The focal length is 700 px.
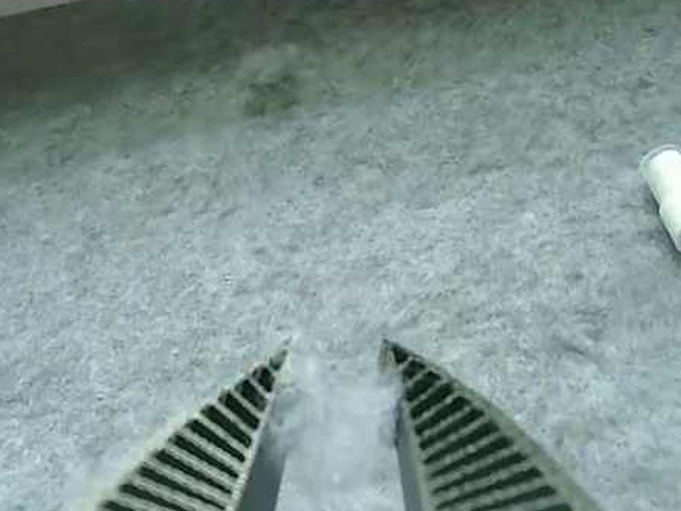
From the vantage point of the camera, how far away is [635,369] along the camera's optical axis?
0.24 meters

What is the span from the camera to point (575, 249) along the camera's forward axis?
0.27 meters

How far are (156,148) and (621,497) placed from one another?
0.26 metres

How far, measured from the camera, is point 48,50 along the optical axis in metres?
0.43

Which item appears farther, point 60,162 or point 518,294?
point 60,162

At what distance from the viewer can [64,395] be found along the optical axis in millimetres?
272

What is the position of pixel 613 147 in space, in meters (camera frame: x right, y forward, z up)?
(0.118, 0.300, 0.047)

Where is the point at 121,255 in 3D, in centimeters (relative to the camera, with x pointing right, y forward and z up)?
(-9.8, 31.3, 0.0)

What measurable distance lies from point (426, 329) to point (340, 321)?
3.4cm

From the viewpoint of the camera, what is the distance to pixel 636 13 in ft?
1.15

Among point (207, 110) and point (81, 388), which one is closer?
point (81, 388)

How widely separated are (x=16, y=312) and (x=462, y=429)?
251 millimetres

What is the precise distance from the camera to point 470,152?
1.031ft

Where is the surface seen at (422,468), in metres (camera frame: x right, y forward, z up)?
(0.012, 0.101, -0.031)

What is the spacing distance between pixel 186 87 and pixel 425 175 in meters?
0.15

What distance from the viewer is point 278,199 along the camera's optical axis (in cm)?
31.6

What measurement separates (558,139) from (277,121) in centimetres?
13.6

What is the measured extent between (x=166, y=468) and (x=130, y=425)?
17.2 centimetres

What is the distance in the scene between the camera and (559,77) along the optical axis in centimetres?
33.3

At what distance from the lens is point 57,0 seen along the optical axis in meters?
0.46

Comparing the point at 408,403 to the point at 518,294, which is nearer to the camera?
the point at 408,403

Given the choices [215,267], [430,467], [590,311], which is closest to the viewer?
[430,467]

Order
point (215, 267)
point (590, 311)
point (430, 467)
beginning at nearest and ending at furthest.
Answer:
point (430, 467), point (590, 311), point (215, 267)
